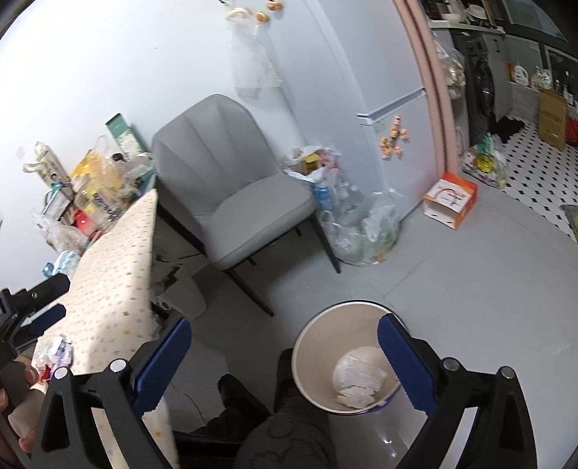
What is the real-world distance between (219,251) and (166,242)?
0.643 m

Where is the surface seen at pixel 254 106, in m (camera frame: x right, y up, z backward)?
(-0.171, 0.658, -1.070)

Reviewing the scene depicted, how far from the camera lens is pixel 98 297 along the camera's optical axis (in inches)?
12.18

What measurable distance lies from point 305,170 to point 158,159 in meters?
0.711

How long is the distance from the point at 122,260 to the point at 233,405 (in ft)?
2.160

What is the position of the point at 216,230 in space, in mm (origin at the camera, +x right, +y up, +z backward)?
(-281, 17, -887)

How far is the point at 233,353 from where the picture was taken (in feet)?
3.173

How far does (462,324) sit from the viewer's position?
0.639 metres

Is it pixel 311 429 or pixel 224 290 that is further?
pixel 224 290

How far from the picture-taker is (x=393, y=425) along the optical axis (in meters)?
0.510

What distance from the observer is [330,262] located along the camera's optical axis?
1.113 metres

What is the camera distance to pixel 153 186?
725mm

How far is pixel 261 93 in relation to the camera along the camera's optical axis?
1.045 meters

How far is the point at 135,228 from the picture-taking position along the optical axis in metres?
0.455

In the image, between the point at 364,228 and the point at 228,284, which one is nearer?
the point at 364,228

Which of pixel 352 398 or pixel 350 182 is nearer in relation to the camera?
pixel 352 398

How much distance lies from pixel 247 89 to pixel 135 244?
954mm

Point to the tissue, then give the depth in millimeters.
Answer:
(360, 377), 532 millimeters
